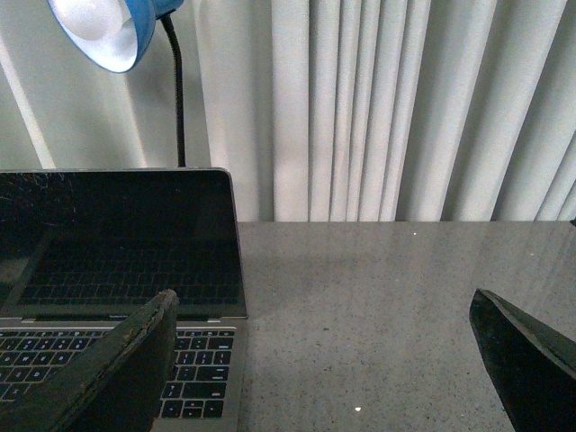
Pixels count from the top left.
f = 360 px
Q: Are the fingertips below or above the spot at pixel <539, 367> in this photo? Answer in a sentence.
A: In the photo, the fingertips are above the spot at pixel <539, 367>.
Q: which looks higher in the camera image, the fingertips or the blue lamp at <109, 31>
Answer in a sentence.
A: In the camera image, the blue lamp at <109, 31> appears higher than the fingertips.
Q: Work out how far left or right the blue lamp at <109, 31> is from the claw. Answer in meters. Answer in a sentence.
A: It's 0.182 meters left.
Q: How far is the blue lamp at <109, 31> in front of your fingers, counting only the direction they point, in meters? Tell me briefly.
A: 0.312 meters or so.
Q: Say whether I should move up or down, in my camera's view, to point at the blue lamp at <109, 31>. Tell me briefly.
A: Up from the camera's view.
